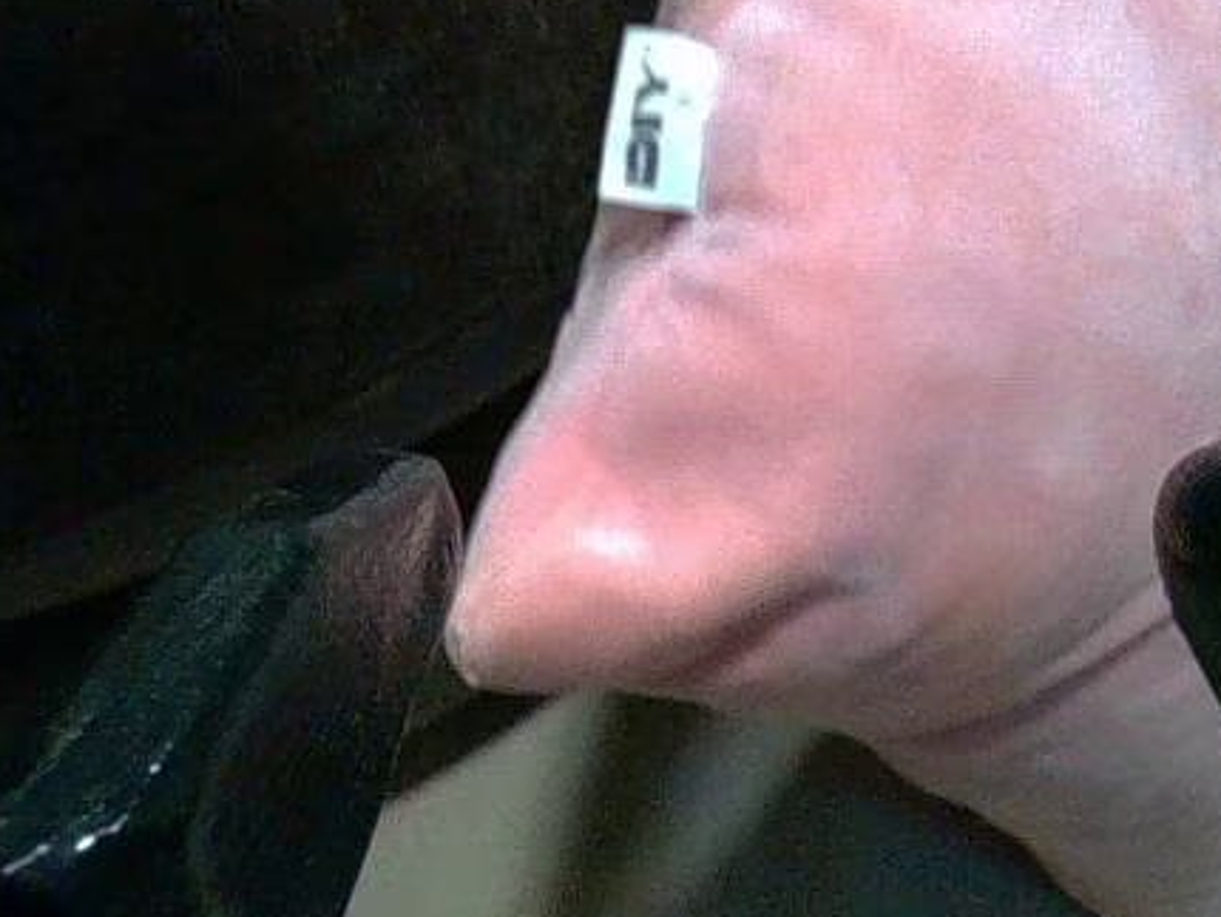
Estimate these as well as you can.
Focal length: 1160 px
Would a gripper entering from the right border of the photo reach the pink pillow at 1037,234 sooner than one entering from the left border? yes
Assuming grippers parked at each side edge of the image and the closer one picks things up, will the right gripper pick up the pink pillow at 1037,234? yes
